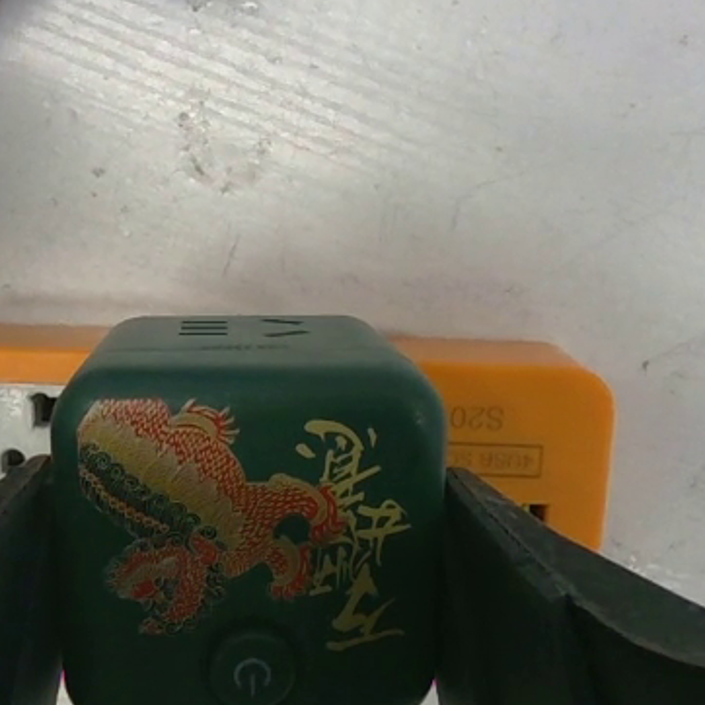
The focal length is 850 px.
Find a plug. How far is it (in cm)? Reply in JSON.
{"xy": [244, 579], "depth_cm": 11.6}
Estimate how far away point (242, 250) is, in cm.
20.3
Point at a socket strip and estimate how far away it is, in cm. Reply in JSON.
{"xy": [530, 417], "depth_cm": 17.8}
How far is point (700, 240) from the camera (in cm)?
19.5
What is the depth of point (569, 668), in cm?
7.7
